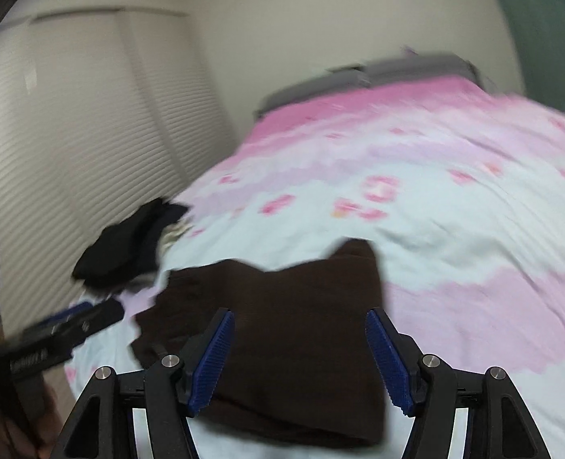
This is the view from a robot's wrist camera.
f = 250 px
Looking at the surface at column 475, row 75 and the surface at column 485, row 146, the camera sits closer to the surface at column 485, row 146.
The 3D distance between the surface at column 413, row 138 and the surface at column 475, row 75 comes to 176 centimeters.
The estimated distance from the surface at column 246, row 440 to the surface at column 420, row 311 is 21 centimeters.
The range from the camera to the surface at column 246, row 440 is 15 centimeters.
Between the surface at column 182, row 162 and the surface at column 420, row 311, the more distant from the lens is the surface at column 182, row 162.
